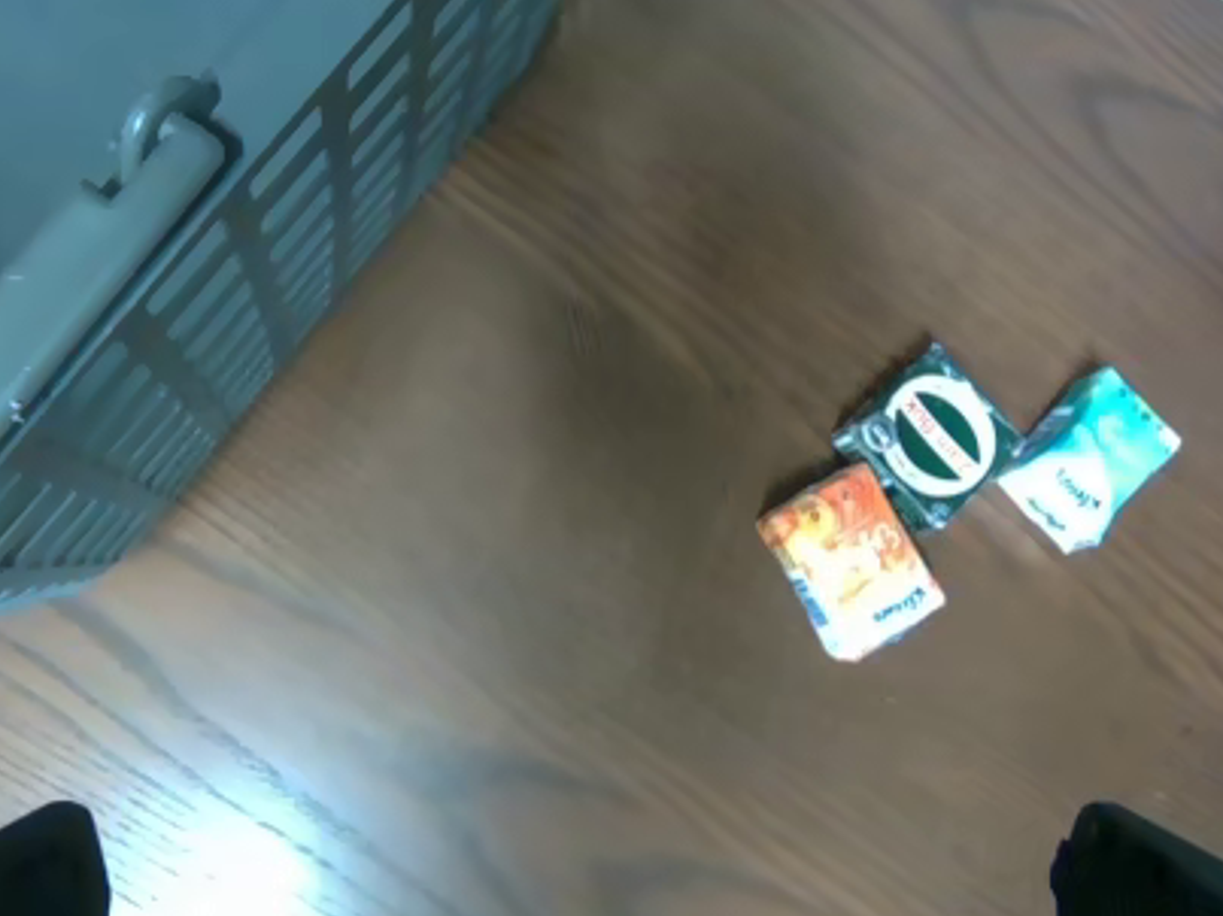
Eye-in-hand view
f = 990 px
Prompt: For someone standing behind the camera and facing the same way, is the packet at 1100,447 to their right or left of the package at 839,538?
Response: Right.

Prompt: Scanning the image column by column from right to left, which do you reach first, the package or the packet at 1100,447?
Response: The packet.

